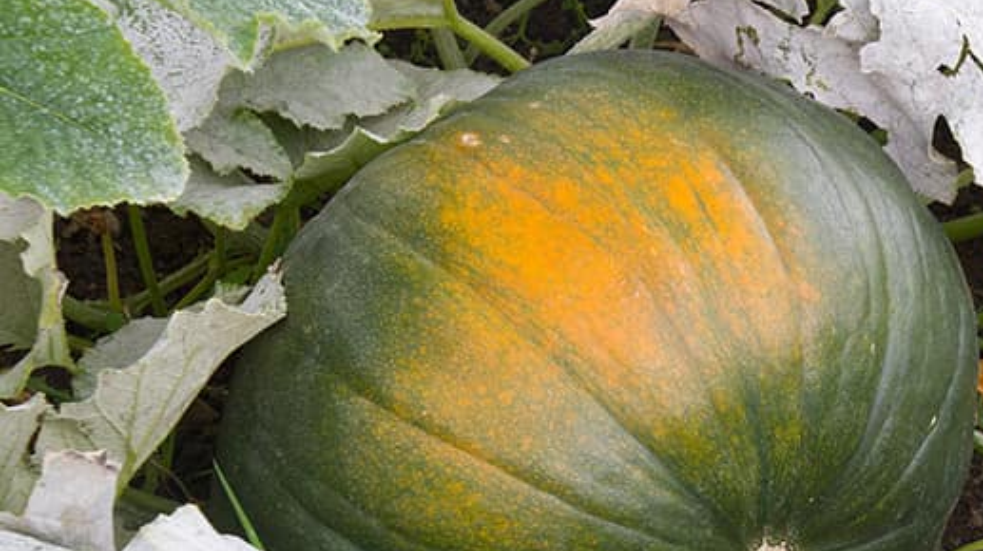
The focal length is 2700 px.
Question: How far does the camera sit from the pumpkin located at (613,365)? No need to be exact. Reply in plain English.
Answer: Relative to the camera, the pumpkin located at (613,365) sits at a depth of 1.3 m.

